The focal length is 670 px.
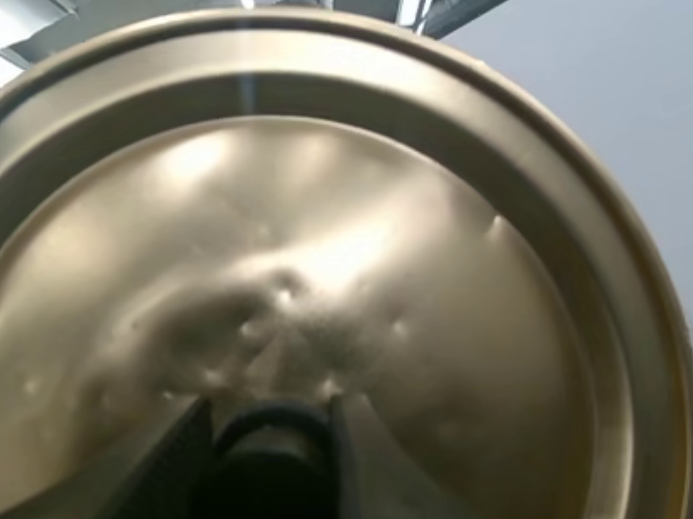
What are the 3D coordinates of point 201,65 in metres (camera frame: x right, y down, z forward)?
(-0.032, -0.043, 0.145)

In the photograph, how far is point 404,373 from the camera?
0.143 metres

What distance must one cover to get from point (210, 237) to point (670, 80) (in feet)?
1.262

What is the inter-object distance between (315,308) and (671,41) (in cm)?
38.5

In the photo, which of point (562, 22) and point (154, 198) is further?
point (562, 22)

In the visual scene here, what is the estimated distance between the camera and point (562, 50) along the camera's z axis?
424 mm

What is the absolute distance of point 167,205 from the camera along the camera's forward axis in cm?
14.5

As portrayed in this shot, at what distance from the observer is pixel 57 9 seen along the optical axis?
2.147m

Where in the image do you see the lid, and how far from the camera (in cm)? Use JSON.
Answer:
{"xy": [297, 245], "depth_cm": 14.5}

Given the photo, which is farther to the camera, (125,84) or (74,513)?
(125,84)

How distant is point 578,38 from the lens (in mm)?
424

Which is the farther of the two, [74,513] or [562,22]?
[562,22]

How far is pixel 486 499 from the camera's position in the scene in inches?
5.64

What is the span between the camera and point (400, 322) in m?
0.144

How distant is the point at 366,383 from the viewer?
14.3 cm

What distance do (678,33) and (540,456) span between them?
37.7 cm

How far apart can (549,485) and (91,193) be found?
0.119m

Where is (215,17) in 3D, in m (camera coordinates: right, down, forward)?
(-0.029, -0.054, 0.147)
